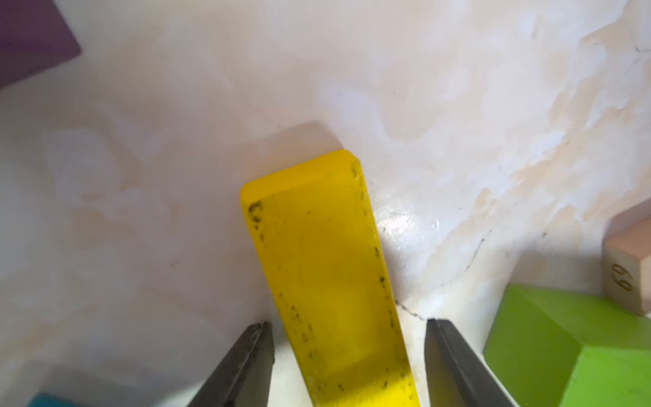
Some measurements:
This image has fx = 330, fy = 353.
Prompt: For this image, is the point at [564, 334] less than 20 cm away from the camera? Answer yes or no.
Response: Yes.

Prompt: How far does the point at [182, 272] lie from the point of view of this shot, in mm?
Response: I'd say 93 mm.

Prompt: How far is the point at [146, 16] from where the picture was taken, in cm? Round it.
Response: That's 7 cm.

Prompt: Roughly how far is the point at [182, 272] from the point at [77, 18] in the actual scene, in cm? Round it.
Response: Straight line: 6 cm.

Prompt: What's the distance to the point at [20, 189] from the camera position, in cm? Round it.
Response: The depth is 8 cm.

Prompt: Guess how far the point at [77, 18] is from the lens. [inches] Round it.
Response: Maybe 3 in.

